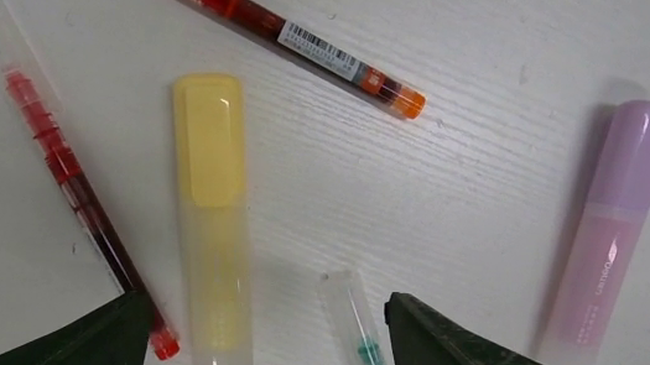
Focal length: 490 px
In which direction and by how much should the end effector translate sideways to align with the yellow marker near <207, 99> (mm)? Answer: left 20
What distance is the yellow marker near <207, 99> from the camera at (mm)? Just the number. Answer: 160
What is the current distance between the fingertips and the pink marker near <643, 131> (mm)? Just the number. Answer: 155
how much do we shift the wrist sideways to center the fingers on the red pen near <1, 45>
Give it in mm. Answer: left 90
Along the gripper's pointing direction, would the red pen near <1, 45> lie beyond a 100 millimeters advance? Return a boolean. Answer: false
